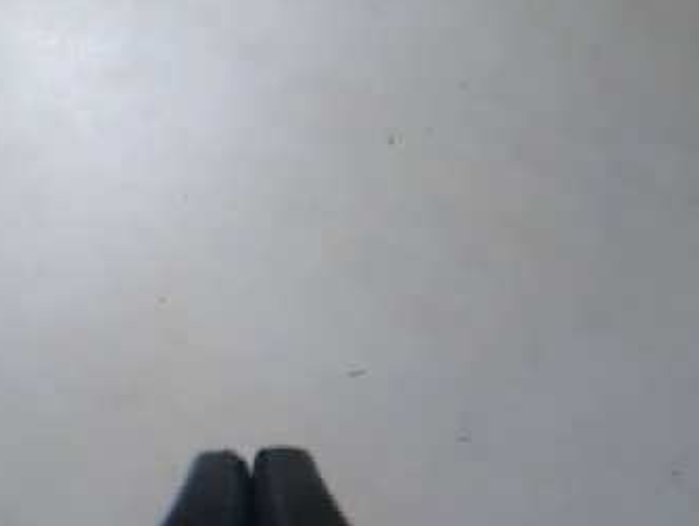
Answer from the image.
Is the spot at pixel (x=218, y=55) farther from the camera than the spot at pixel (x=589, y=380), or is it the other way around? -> The spot at pixel (x=218, y=55)
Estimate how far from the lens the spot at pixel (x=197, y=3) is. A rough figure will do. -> 40 cm
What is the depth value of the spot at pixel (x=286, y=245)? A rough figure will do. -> 36 cm
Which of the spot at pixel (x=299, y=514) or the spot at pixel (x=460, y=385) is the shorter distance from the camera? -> The spot at pixel (x=299, y=514)
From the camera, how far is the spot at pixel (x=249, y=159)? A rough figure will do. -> 38 cm
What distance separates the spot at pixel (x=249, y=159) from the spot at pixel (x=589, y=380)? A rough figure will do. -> 14 cm
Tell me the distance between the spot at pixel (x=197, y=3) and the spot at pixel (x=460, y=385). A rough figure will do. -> 19 cm
